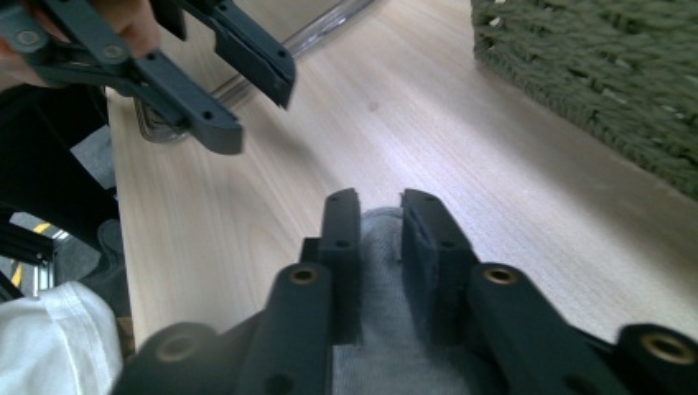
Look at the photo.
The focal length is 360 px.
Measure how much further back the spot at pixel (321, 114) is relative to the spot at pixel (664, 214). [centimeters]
7.8 cm
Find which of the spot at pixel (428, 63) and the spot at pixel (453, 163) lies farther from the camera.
The spot at pixel (428, 63)
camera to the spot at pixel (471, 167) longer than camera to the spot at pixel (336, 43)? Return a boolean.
False
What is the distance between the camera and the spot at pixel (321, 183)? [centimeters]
16.5 cm
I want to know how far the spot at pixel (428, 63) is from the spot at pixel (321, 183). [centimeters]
8.1 cm
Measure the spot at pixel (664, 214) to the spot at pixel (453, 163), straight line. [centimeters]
6.8 cm
